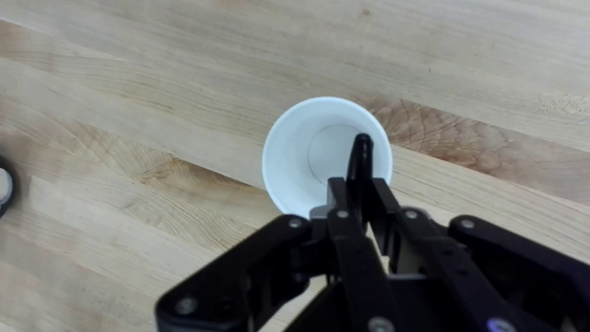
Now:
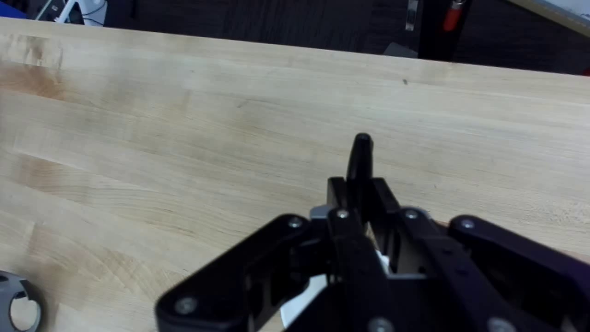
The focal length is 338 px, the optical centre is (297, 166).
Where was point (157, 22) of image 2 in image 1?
out of view
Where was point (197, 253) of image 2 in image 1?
[176, 130]
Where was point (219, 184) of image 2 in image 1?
[201, 57]
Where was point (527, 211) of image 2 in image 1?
[517, 100]
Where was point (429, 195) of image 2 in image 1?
[422, 79]
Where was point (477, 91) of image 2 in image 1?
out of view
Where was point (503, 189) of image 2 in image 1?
[498, 76]
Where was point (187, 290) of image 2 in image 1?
on the gripper
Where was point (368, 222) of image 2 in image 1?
on the gripper
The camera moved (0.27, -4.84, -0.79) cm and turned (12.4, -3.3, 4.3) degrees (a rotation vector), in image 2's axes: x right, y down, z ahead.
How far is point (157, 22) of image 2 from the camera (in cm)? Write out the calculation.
In image 1: out of view, so can't triangulate
Depth by eye: about 155.1 cm
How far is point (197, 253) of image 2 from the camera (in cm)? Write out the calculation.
In image 1: (176, 130)
Lens distortion: small
With the camera's turn undone = (176, 130) rotated by (-12.4, 3.3, -4.3) degrees = (198, 212)
Parallax in y = 212 - 253 = -41 px
Pixels from centre = 212 - 166 = 46 px
Depth = (focal length * move down - pixels from centre * move ahead) / parallax = (338 * (-4.84) - 46 * (-0.79)) / (-41) = (-1635.92 - (-36.34)) / (-41) = -1599.58 / (-41) = 39.0 cm
